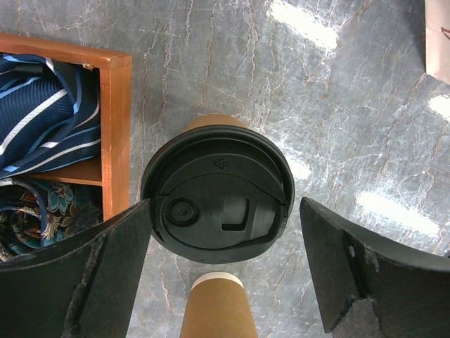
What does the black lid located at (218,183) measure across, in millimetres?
Just about 84 millimetres.
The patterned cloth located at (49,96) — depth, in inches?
Roughly 6 inches.
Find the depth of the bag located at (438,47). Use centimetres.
I'd estimate 22 centimetres.
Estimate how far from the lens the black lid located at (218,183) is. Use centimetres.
14 centimetres.
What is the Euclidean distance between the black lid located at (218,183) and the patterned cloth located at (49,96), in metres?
roughly 0.11 metres
